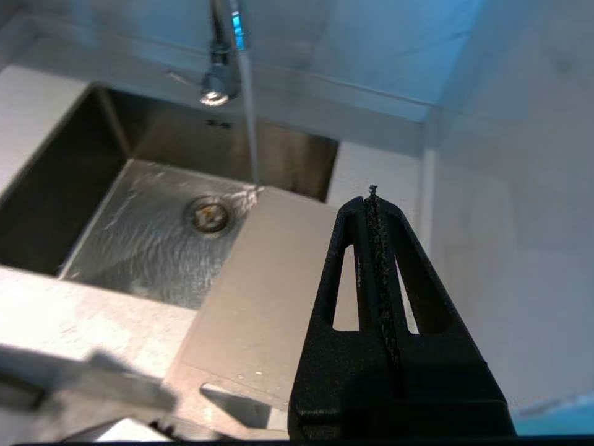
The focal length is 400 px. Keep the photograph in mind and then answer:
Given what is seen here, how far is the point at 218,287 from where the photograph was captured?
0.612 m

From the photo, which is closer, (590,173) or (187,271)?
(590,173)

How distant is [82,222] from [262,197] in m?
0.405

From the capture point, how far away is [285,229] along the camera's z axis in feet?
2.194

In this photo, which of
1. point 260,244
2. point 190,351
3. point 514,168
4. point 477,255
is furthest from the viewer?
point 260,244

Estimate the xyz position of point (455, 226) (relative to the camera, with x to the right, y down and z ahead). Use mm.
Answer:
(211, 5, 510)

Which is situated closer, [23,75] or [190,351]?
[190,351]

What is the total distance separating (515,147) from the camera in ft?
1.217

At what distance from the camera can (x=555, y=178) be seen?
0.291 m

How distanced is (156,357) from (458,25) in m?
0.694

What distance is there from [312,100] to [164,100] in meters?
0.292

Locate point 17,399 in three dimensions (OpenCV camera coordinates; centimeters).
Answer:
(-76.7, 48.9, 115.8)

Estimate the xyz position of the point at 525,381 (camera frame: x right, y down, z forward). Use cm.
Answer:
(17.3, 12.0, 28.3)

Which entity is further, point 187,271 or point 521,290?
point 187,271

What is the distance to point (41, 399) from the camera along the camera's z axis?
1.243 metres

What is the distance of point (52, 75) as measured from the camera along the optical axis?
0.796 m

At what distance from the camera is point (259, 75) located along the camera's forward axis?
2.674ft

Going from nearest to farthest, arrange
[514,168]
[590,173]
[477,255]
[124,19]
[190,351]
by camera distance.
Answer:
[590,173] → [514,168] → [477,255] → [190,351] → [124,19]

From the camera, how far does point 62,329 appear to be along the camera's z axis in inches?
22.37

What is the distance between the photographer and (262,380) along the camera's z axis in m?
0.549

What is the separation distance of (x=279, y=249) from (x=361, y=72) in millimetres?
381

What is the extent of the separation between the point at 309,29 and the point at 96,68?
43.4 cm

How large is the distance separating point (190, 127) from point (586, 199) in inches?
29.31
